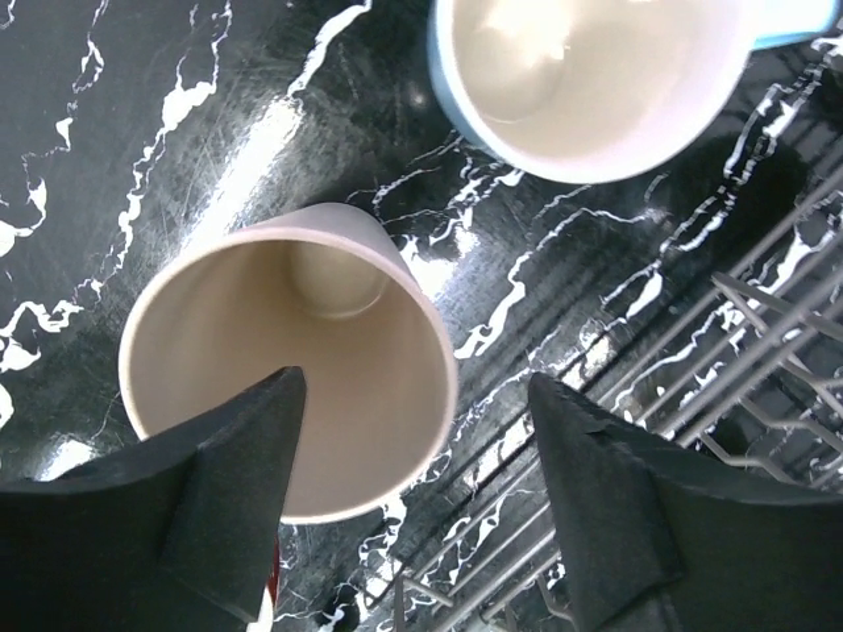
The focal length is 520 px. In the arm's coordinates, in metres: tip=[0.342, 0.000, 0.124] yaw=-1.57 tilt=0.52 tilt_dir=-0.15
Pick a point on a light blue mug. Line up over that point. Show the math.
Light blue mug: pixel (577, 91)
Going straight down, the gripper lands at: (413, 365)
Offset right in the picture: about 0.070 m
Offset up in the picture: about 0.086 m
Picture right, in the arm's axes = (cos(yaw), sin(yaw)) = (cos(-1.57), sin(-1.57)) = (0.001, -1.000)
Picture up, in the arm's axes = (-sin(yaw), cos(yaw)) = (1.000, 0.001)
Move = offset right * picture right + offset up * picture up = 0.070 * (0.001, -1.000) + 0.086 * (1.000, 0.001) = (0.086, -0.070) m
Goal = tip + move = (0.342, 0.000) + (0.086, -0.070) = (0.428, -0.070) m
Distance to move = sqrt(0.086^2 + (-0.070)^2) = 0.111 m
Lined up to begin with (within 0.02 m)? 0.111 >= 0.02, so no
